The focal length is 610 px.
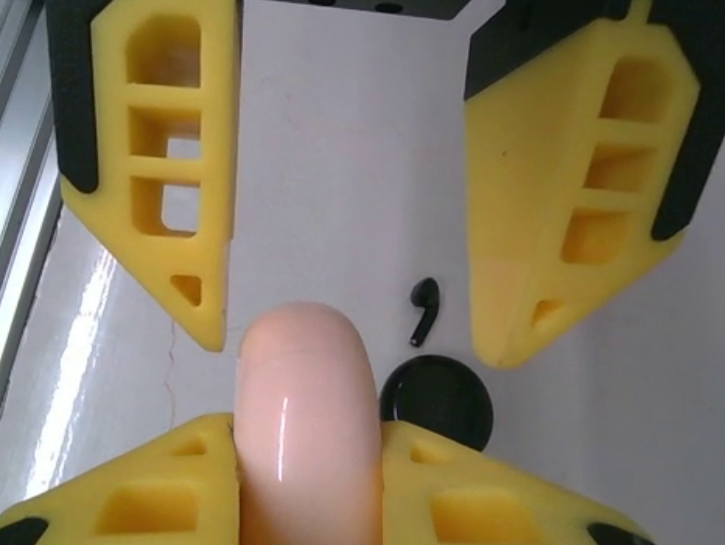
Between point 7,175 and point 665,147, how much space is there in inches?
12.07

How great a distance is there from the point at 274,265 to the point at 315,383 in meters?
0.224

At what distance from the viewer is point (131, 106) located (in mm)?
85

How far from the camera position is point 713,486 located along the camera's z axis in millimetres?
292

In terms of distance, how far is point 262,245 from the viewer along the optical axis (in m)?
0.301

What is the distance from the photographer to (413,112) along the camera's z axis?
33.6 centimetres

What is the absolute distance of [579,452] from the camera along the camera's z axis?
0.289m

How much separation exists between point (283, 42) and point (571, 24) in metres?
0.272

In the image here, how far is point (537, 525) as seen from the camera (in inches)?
2.59

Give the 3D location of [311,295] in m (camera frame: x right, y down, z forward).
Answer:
(-0.025, 0.011, 0.296)

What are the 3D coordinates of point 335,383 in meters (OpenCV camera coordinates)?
(-0.004, 0.014, 0.079)

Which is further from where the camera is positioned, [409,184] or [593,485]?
[409,184]

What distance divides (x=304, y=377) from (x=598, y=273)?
55mm

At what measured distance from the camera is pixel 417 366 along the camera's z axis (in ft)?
0.897

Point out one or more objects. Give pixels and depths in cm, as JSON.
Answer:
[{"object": "pale-pink disc", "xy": [307, 382], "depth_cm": 7.8}, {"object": "worktop", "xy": [325, 140], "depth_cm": 32.3}, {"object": "charging case", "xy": [437, 402], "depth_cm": 26.9}]

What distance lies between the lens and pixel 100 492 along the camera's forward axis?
6.7 cm

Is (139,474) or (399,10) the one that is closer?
(139,474)

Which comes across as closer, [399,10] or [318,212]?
[399,10]
